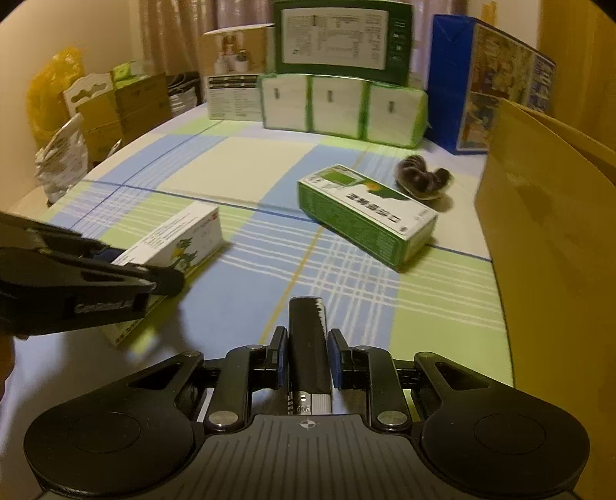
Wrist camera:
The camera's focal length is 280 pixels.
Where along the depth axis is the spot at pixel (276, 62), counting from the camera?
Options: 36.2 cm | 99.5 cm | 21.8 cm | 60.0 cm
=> 36.2 cm
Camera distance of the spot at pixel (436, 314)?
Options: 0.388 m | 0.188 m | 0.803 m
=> 0.188 m
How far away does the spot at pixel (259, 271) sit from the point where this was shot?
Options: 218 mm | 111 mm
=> 218 mm
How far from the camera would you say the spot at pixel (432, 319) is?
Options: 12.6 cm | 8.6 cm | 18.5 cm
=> 18.5 cm
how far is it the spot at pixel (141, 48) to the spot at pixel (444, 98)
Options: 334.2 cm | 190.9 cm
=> 190.9 cm
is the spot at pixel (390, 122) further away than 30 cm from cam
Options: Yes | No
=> Yes
